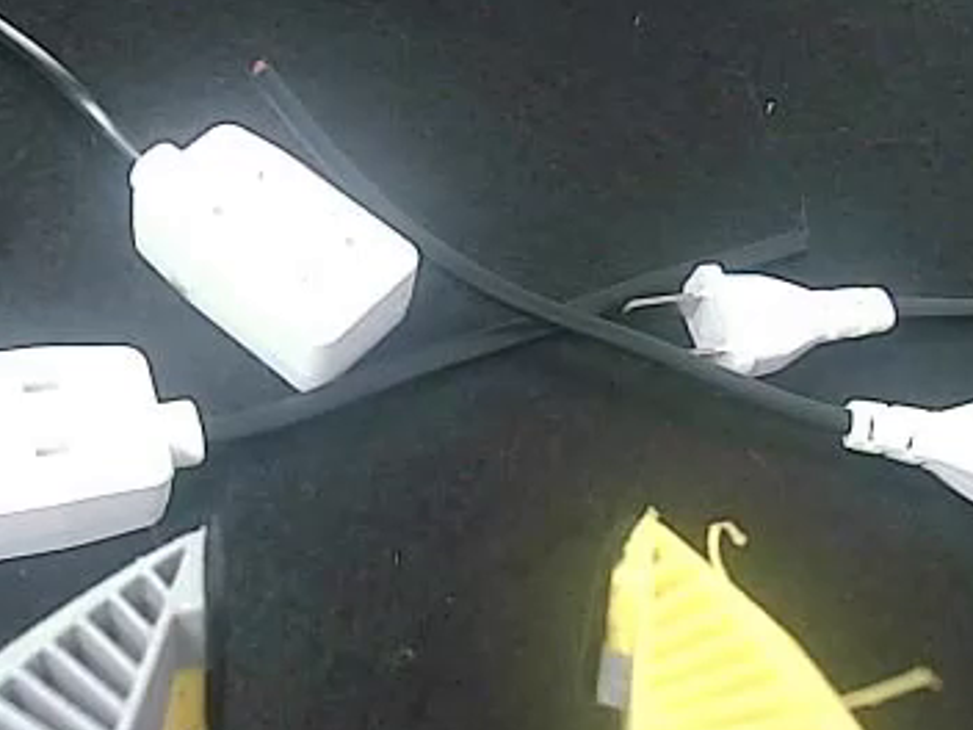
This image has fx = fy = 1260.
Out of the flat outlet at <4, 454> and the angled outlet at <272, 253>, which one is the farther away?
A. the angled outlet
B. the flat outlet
A.
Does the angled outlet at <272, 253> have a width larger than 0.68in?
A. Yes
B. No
A.
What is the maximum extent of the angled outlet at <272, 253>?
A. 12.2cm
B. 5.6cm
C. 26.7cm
B.
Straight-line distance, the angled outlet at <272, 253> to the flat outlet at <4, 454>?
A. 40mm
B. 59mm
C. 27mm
B.
